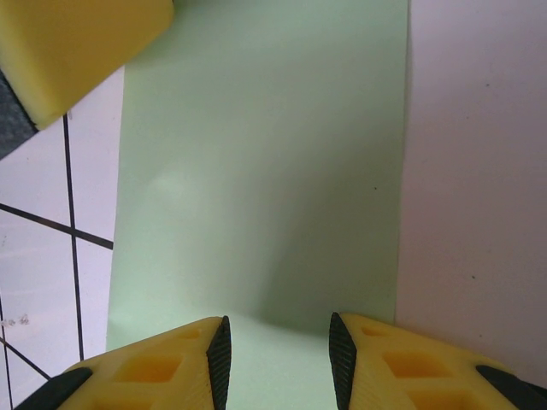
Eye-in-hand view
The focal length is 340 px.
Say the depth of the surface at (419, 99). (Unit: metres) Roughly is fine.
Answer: roughly 0.08 metres
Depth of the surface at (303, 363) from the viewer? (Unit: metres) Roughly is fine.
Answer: roughly 0.10 metres
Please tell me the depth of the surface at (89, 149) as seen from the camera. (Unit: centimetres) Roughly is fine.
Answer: roughly 15 centimetres
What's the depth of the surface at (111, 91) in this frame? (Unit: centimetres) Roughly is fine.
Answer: roughly 13 centimetres
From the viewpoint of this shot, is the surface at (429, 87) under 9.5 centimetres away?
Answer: yes
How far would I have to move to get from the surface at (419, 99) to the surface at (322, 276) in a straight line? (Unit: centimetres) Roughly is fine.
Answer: roughly 5 centimetres
